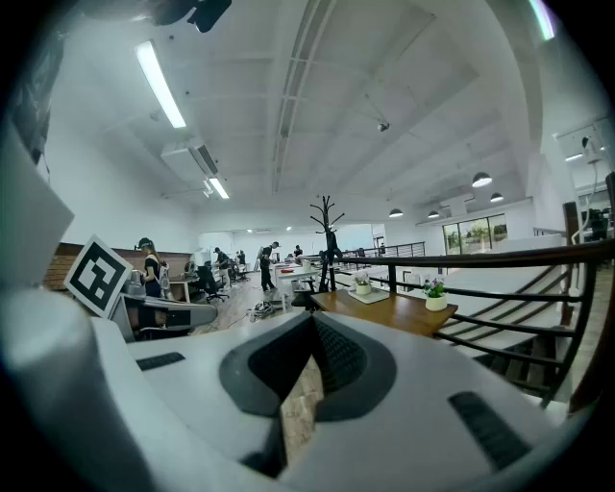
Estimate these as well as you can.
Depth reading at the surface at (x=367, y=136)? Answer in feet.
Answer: 9.3
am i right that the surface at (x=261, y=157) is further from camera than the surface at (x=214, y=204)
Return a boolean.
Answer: false
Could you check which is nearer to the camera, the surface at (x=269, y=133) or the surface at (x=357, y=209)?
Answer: surface at (x=269, y=133)
